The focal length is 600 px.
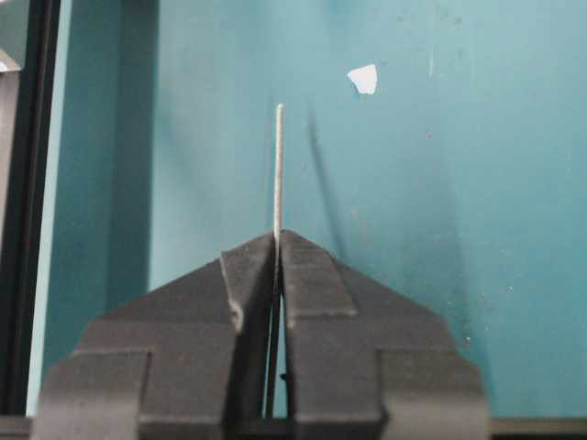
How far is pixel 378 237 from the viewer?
188 mm

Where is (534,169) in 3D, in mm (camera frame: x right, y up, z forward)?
(77, 19, 188)

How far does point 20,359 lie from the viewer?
0.16 m

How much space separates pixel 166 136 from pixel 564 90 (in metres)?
0.13

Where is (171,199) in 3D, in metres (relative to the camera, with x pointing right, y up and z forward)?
(-0.039, 0.010, 0.198)

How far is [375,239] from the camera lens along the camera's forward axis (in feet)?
0.62

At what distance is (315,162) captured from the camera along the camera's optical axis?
196 millimetres

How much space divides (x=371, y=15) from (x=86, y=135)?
4.25 inches

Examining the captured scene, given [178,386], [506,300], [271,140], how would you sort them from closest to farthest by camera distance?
[178,386] → [506,300] → [271,140]

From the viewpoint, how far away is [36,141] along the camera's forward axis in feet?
0.59

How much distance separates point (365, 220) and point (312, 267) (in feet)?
0.26

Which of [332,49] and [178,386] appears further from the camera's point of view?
[332,49]

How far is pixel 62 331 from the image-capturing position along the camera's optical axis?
7.46 inches

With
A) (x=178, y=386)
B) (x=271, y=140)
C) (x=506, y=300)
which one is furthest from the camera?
(x=271, y=140)

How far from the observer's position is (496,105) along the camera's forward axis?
19.5 cm

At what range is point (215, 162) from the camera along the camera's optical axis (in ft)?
0.66

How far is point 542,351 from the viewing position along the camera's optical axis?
0.570ft

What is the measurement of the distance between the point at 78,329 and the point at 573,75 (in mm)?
180

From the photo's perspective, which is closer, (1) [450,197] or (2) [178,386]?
(2) [178,386]

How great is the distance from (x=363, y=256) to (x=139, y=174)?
0.262ft

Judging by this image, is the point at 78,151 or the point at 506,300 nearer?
the point at 506,300

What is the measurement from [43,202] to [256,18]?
98 mm

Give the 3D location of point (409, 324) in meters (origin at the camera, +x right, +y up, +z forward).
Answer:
(0.017, -0.013, 0.082)
